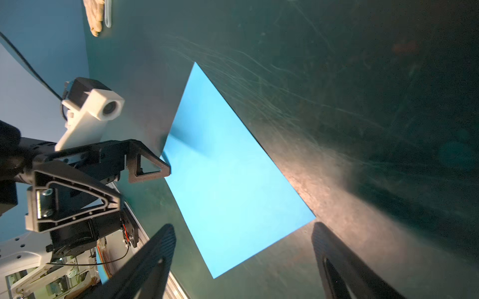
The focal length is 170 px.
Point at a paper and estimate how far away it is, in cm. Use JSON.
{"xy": [242, 206], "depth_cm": 18.1}
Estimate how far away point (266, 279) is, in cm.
17.2
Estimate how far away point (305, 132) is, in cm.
12.8
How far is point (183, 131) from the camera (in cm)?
23.6
